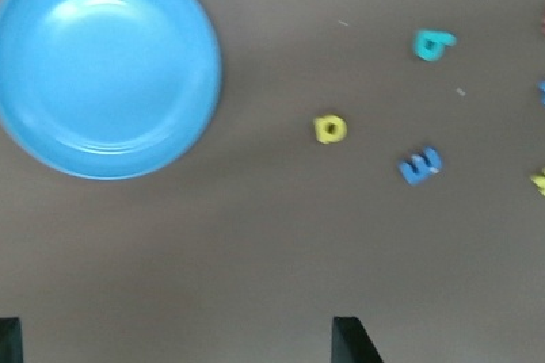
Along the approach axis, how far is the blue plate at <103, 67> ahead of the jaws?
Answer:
Approx. 30.9 centimeters.
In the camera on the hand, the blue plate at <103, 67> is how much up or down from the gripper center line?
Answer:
9.2 centimeters up.
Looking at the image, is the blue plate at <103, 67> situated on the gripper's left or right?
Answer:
Left.
